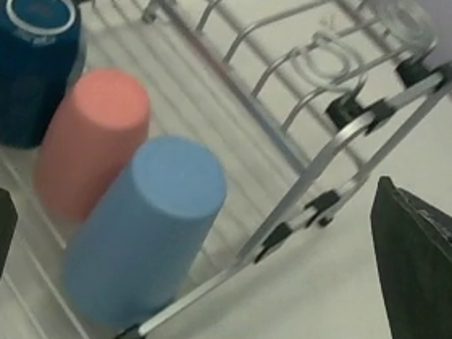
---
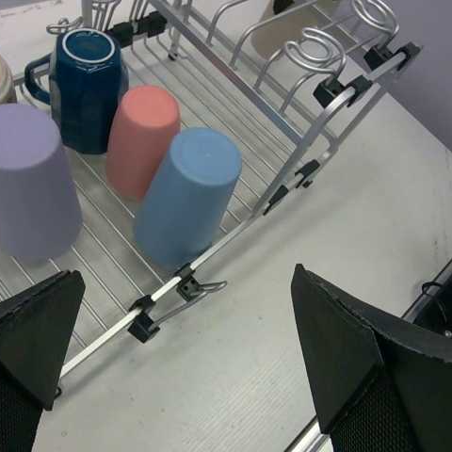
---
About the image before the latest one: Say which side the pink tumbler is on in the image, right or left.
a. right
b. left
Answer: b
